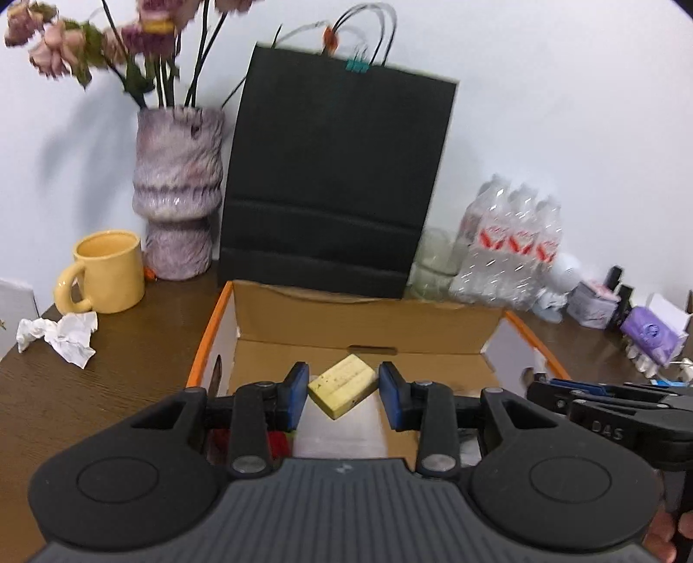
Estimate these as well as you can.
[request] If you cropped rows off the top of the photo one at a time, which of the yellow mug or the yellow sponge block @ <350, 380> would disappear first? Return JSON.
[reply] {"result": "the yellow mug"}
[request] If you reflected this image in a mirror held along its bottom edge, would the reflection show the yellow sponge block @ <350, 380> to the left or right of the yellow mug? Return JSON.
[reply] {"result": "right"}
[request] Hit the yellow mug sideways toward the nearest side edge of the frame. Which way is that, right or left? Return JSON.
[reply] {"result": "left"}
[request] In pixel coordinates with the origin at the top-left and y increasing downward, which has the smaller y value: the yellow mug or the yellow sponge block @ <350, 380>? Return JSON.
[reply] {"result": "the yellow mug"}
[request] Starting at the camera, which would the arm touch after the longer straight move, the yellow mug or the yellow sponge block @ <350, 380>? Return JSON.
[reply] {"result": "the yellow mug"}
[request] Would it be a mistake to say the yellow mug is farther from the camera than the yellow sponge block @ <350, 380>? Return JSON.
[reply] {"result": "no"}
